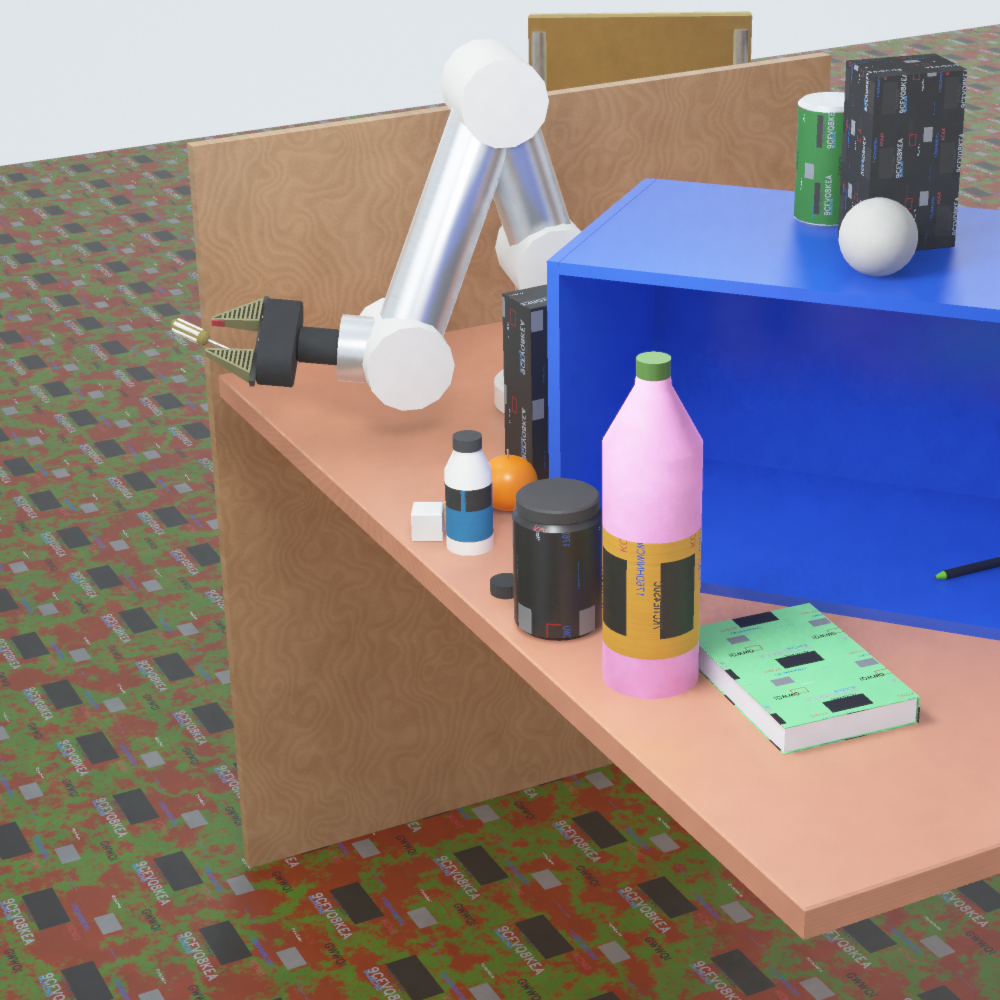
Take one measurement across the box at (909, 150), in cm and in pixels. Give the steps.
Actual size ≈ 11.2 cm
Edge pixels: (842, 148), (960, 153)
Size in the image = √((960 - 842)² + (153 - 148)²) = 118 px
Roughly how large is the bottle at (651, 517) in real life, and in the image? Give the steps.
Actual size ≈ 31.7 cm
Edge pixels: (648, 698), (654, 352)
Size in the image = √((654 - 648)² + (698 - 352)²) = 346 px
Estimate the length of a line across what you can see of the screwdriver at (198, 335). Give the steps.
Actual size ≈ 6.8 cm
Edge pixels: (171, 323), (224, 347)
Size in the image = √((224 - 171)² + (347 - 323)²) = 58 px
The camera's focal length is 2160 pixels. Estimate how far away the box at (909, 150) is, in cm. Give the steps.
Depth = focal length × actual size / size in the image = 2160 × 11.2 / 118 = 205.0 cm
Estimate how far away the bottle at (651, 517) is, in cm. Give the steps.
Depth = focal length × actual size / size in the image = 2160 × 31.7 / 346 = 197.9 cm
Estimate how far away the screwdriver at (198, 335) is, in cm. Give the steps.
Depth = focal length × actual size / size in the image = 2160 × 6.8 / 58 = 253.2 cm
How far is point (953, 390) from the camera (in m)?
2.267
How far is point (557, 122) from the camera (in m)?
2.796
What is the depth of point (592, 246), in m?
2.095
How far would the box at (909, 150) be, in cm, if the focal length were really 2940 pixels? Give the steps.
Depth = focal length × actual size / size in the image = 2940 × 11.2 / 118 = 279.1 cm
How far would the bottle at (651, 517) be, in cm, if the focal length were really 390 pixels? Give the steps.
Depth = focal length × actual size / size in the image = 390 × 31.7 / 346 = 35.7 cm
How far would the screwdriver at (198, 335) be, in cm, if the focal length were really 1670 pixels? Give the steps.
Depth = focal length × actual size / size in the image = 1670 × 6.8 / 58 = 195.8 cm
